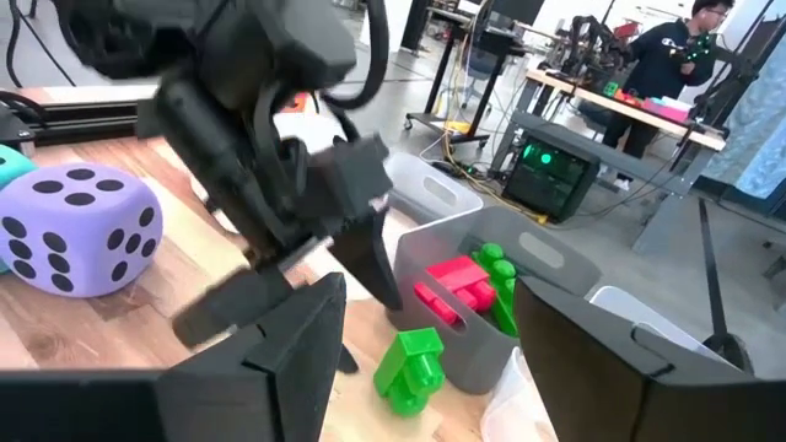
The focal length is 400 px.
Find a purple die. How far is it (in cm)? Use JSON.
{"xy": [80, 210], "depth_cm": 27.6}
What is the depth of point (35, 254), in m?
0.281
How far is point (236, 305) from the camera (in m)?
0.196
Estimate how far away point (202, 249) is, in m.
0.391
